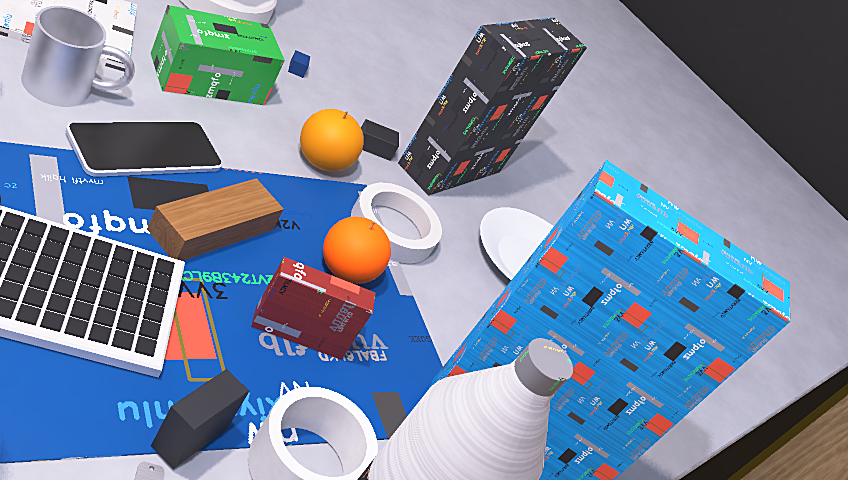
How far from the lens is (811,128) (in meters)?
1.752

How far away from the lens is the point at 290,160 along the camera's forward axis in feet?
3.489

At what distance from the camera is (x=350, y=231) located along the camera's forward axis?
92.5cm

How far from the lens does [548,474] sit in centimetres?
85.9

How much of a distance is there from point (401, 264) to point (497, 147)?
24.5cm

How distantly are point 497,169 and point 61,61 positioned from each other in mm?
575

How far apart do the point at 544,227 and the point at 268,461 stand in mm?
573

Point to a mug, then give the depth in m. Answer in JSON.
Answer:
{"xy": [68, 64], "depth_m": 0.912}

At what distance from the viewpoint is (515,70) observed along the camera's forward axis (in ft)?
3.396

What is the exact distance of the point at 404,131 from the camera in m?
1.222

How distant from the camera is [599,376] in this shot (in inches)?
30.81

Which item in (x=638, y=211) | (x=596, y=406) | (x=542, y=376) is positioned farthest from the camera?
(x=596, y=406)

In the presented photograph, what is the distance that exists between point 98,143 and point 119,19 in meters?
0.230

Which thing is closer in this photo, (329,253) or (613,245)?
(613,245)

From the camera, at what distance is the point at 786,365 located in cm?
126.4

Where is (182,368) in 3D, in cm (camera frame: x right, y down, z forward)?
(-20.8, 11.0, 78.9)

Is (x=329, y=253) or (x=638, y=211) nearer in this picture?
(x=638, y=211)

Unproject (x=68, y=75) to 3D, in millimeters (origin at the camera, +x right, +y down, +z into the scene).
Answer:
(-357, -165, 921)
